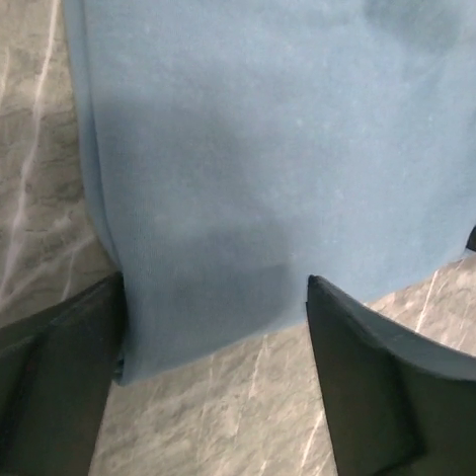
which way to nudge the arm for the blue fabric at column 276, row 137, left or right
Right

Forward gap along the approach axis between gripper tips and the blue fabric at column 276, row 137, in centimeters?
About 5.5 cm

